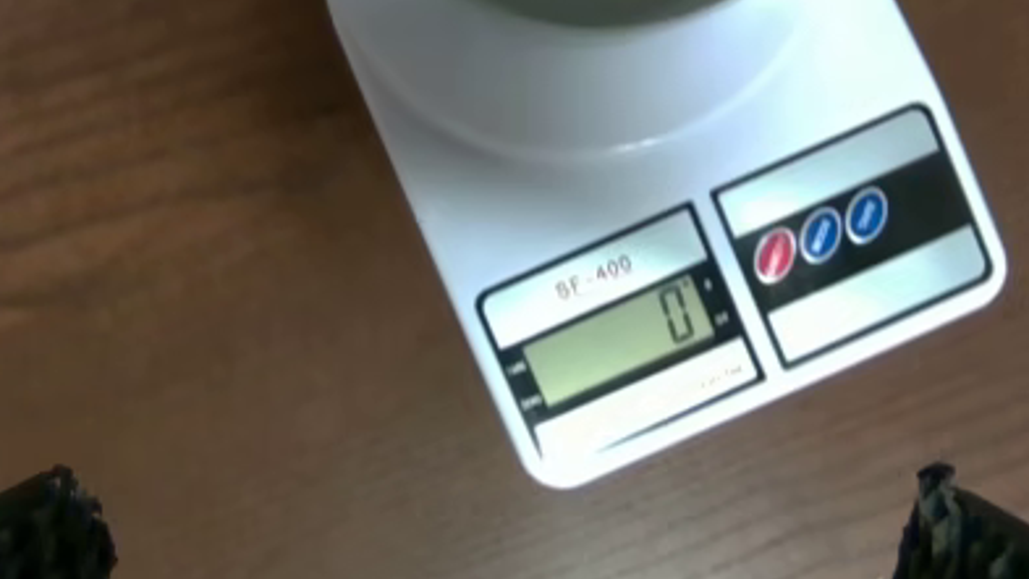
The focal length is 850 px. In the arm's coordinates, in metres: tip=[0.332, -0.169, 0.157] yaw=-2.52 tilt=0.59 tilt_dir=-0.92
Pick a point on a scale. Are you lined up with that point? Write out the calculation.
Scale: at (713, 286)
Going straight down, the gripper lands at: (512, 421)
Offset right in the picture ≈ 0.057 m
Offset up in the picture ≈ 0.039 m
Picture right, in the arm's axes = (cos(yaw), sin(yaw)) = (cos(-2.52), sin(-2.52)) = (-0.813, -0.582)
Picture up, in the arm's axes = (-sin(yaw), cos(yaw)) = (0.582, -0.813)
Move = offset right * picture right + offset up * picture up = 0.057 * (-0.813, -0.582) + 0.039 * (0.582, -0.813) = (-0.024, -0.065) m
New position = tip + move = (0.332, -0.169) + (-0.024, -0.065) = (0.308, -0.234) m
Distance to move = sqrt((-0.024)^2 + (-0.065)^2) = 0.069 m
Lined up (within 0.02 m)? 0.069 >= 0.02, so no
